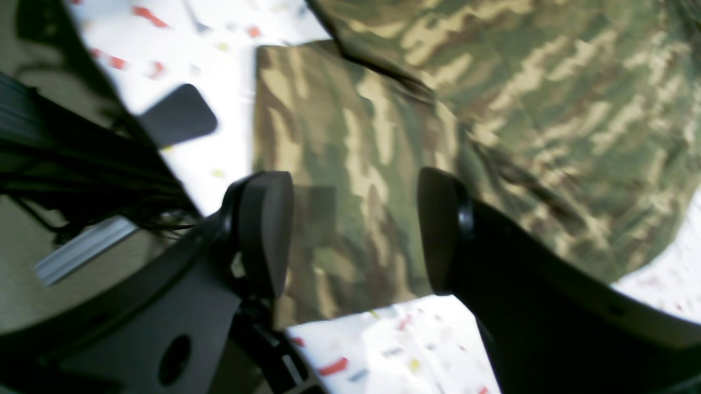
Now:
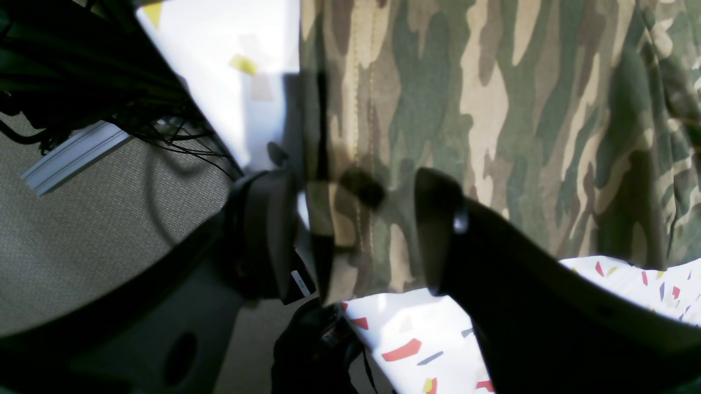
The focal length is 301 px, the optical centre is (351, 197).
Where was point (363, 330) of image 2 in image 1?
[301, 348]
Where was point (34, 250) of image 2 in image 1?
hidden
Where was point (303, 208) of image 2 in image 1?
hidden
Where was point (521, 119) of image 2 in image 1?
[396, 194]
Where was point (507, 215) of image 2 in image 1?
[399, 257]
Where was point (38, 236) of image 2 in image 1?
hidden
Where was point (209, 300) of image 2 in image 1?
on the gripper
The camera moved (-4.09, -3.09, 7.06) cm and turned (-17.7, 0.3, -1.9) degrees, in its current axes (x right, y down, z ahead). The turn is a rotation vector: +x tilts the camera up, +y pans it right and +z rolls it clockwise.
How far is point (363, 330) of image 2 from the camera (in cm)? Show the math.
In image 1: (301, 348)
Lens distortion: small
Without the rotation = (301, 348) rotated by (17.7, -0.3, 1.9) degrees = (301, 243)
Parallax in y = 243 - 330 = -87 px
Pixels from centre = 243 - 197 = 46 px
Depth = (focal length × move down - pixels from centre × move ahead) / parallax = (301 × (-3.09) - 46 × 7.06) / (-87) = (-930.09 - 324.76) / (-87) = -1254.85 / (-87) = 14.4 cm
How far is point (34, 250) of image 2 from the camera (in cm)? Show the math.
In image 1: hidden, so can't triangulate
Depth by eye ≈ 67.6 cm
